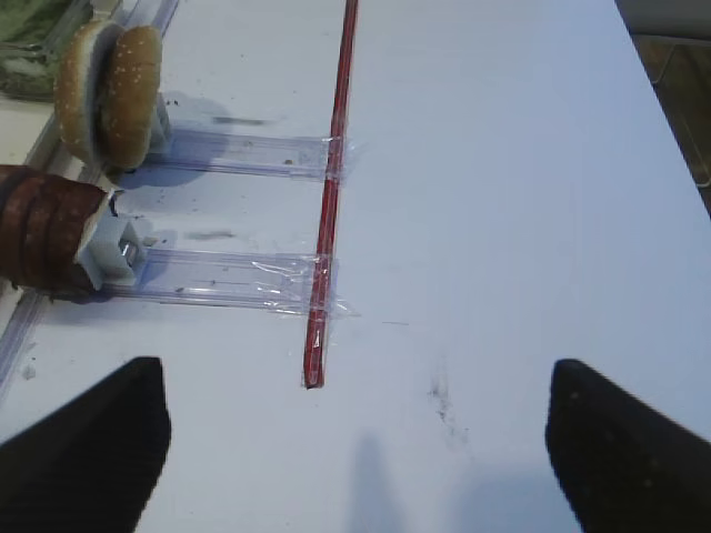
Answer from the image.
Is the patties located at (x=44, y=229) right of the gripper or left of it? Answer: left
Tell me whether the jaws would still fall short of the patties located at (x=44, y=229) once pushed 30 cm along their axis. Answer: no
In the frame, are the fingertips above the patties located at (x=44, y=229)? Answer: no
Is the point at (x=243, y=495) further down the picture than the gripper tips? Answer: yes
